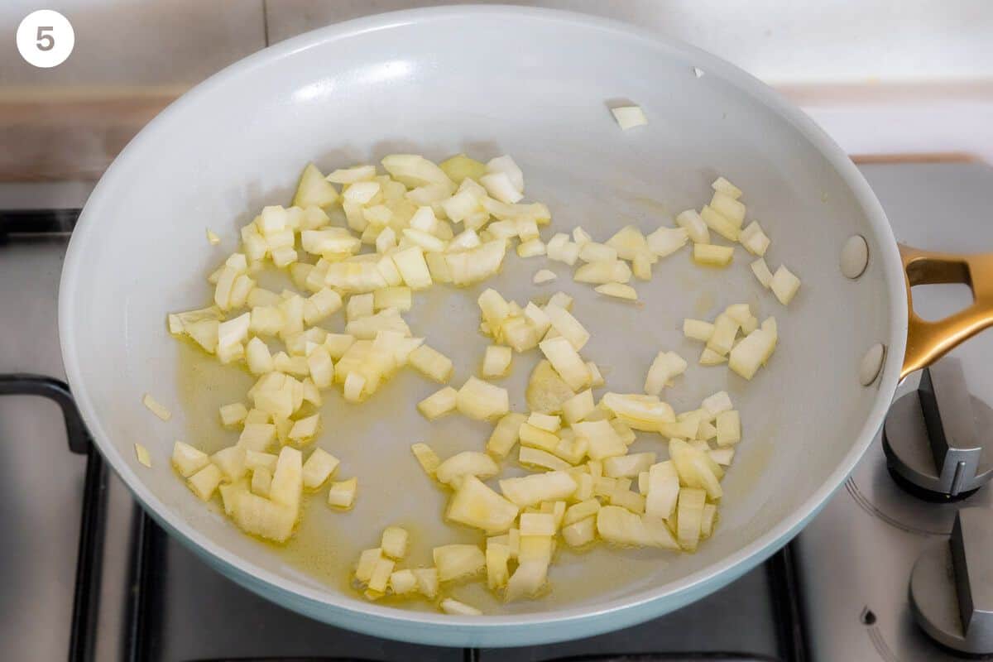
Report the point-to-point distance between the point at column 476, row 260 and the point at column 680, row 5. Answer in millimetres. Answer in a sentence. From the point at column 476, row 260 to the point at column 680, row 5 it is 141 mm.
Out of the point at column 680, row 5 and the onion piece near column 538, row 487, which one is the farther away? Answer in a sentence. As for the point at column 680, row 5 and the onion piece near column 538, row 487, the farther away is the point at column 680, row 5.
How far would I have to move to get from the point at column 170, row 355 to the onion piece near column 538, row 487 in a straight line (millimetres)? Answer in a sentence. The segment joining the point at column 170, row 355 and the onion piece near column 538, row 487 has a length of 140 mm.
Find the depth of the point at column 228, row 341. Answer in millimetres. Answer in a sentence. Along the camera's viewing axis, the point at column 228, row 341 is 573 mm out.
